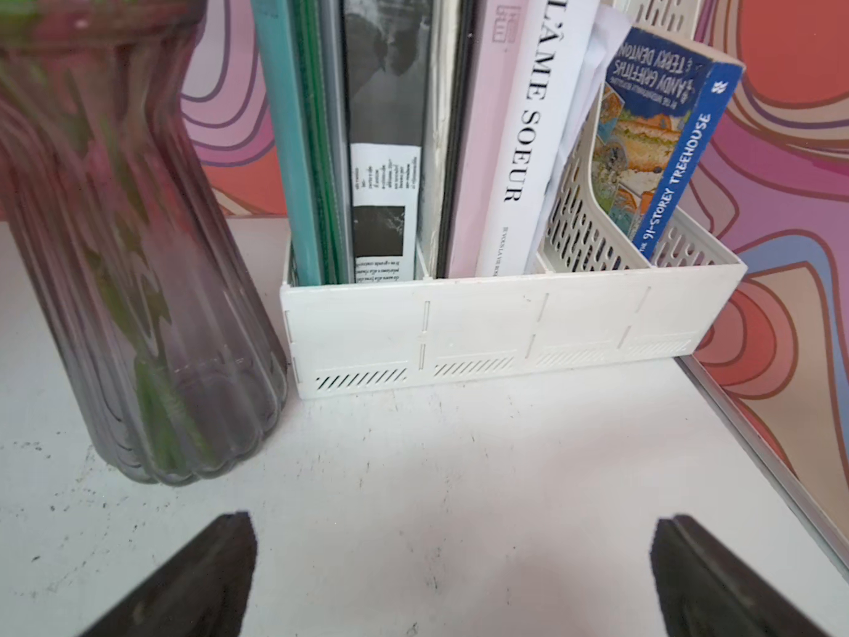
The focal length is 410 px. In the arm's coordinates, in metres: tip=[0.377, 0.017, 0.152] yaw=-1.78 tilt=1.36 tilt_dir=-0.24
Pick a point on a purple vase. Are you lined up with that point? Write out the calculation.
Purple vase: at (56, 77)
Where the gripper would land if it went straight down: below the picture
Gap right in the picture ≈ -0.123 m
Gap up in the picture ≈ 0.081 m
Picture right, in the arm's axes = (cos(yaw), sin(yaw)) = (cos(-1.78), sin(-1.78)) = (-0.208, -0.978)
Picture up, in the arm's axes = (-sin(yaw), cos(yaw)) = (0.978, -0.208)
Move = gap right × picture right + gap up × picture up = -0.123 × (-0.208, -0.978) + 0.081 × (0.978, -0.208) = (0.105, 0.103) m
Target = tip + move = (0.377, 0.017) + (0.105, 0.103) = (0.482, 0.120) m
Distance to move = √(0.105² + 0.103²) = 0.147 m
Lined up (within 0.02 m)? 0.147 ≥ 0.02, so no
